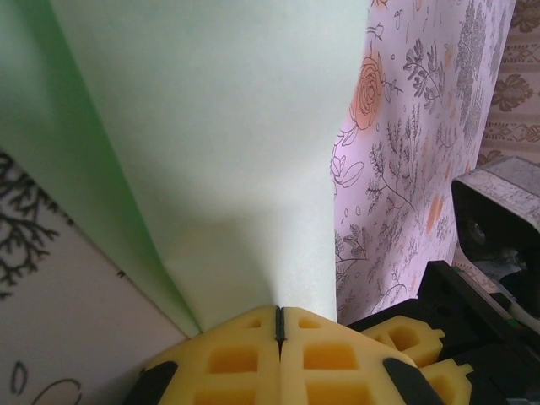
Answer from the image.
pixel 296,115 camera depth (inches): 3.2
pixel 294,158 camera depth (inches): 3.3
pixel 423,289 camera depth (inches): 6.6
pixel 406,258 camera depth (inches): 9.8
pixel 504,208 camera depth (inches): 4.1
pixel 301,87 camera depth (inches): 3.2
